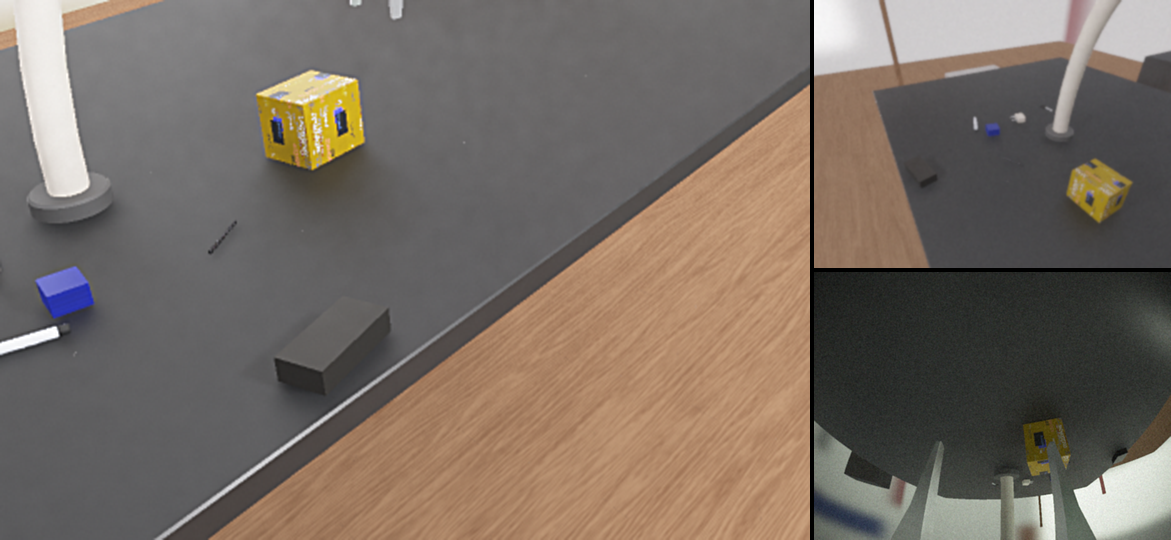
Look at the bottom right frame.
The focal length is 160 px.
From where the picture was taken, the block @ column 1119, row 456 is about 43 cm away.
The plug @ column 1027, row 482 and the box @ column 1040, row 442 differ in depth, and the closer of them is the box.
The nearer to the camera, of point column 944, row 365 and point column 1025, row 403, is point column 944, row 365.
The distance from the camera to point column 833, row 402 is 26 cm.
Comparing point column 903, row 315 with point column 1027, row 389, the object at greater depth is point column 1027, row 389.
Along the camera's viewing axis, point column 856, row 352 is 17 cm out.
